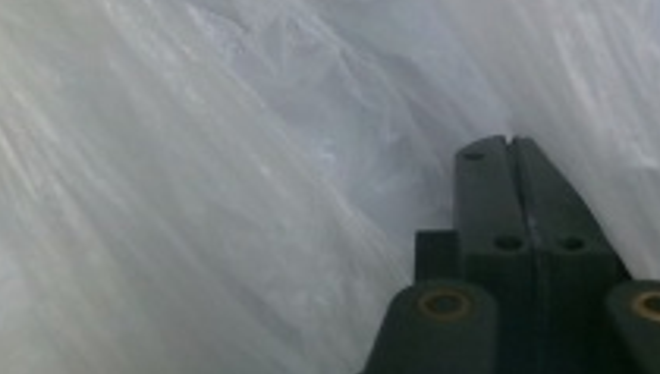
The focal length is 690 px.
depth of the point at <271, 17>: 5 in
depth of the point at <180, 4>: 6 in
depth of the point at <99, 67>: 5 in
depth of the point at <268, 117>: 5 in
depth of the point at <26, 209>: 5 in
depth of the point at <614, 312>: 3 in
